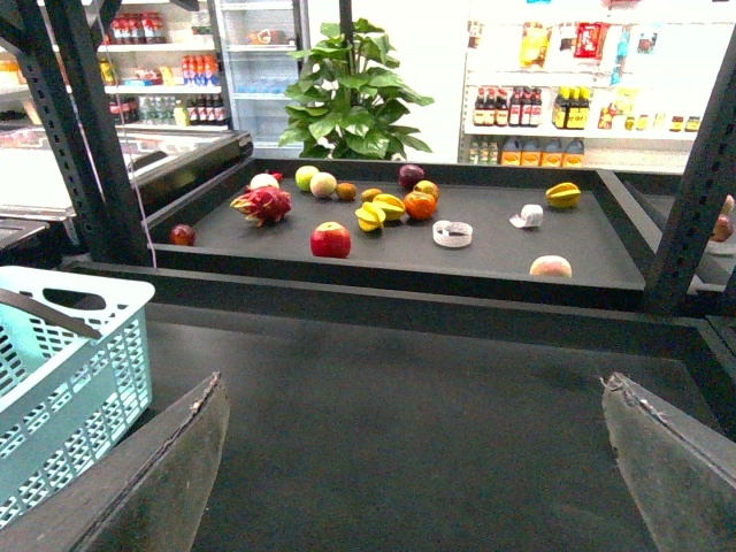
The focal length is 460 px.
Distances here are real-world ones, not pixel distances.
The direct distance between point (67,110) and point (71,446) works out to 61.5 cm.
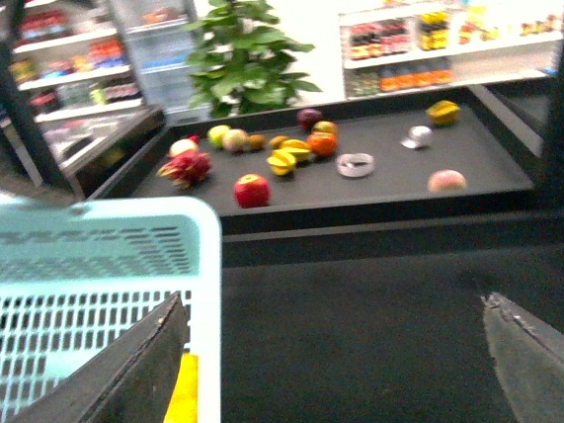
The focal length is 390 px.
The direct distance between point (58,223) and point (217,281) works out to 16.1 cm.
